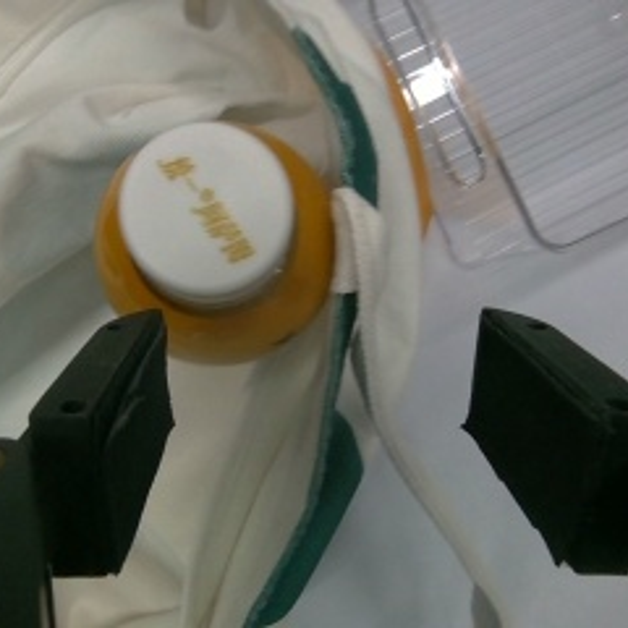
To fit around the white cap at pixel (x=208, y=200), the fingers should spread 3 cm.
